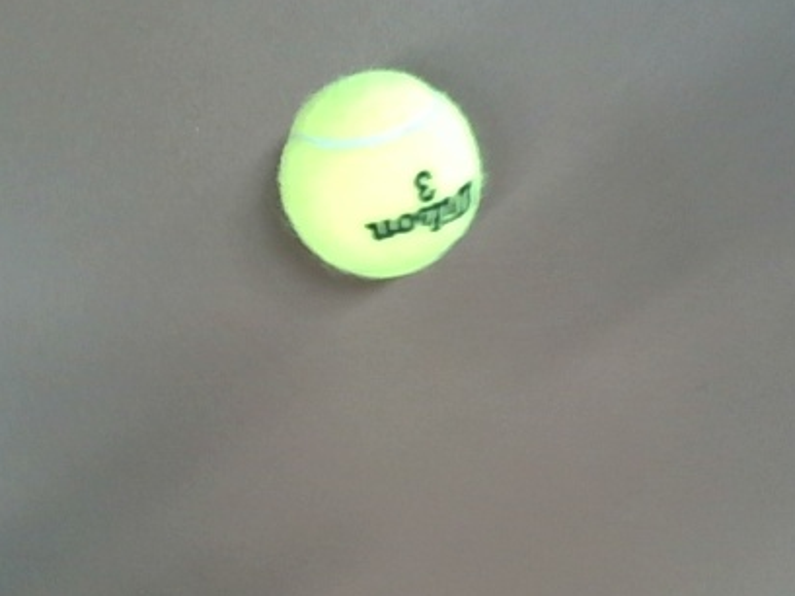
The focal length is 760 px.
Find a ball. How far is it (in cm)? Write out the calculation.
Location: (378, 176)
Edges: (346, 273), (417, 77)
Span in pixels = √((417 − 346)² + (273 − 77)²) = 208 px
Actual span ≈ 6.6 cm
Distance = focal length × actual span / span in pixels = 760 × 6.6 / 208 = 24.1 cm
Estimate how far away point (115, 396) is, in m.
0.297
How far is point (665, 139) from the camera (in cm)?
30.4
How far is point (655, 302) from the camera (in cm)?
32.4
